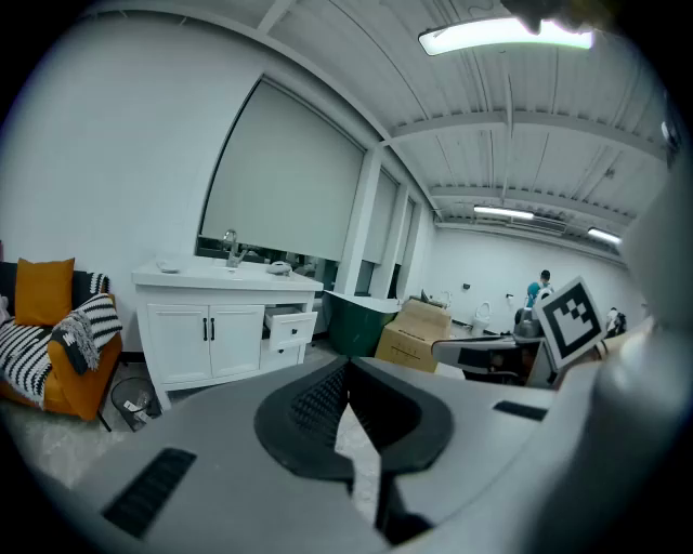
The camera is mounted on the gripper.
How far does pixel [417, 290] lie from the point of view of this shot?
4075 millimetres
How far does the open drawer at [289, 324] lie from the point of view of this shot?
877 millimetres
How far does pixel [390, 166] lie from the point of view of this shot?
2356 millimetres
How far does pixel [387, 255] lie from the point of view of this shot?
2893 millimetres
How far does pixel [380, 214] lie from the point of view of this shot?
2619 millimetres
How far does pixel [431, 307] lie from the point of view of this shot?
1821 millimetres
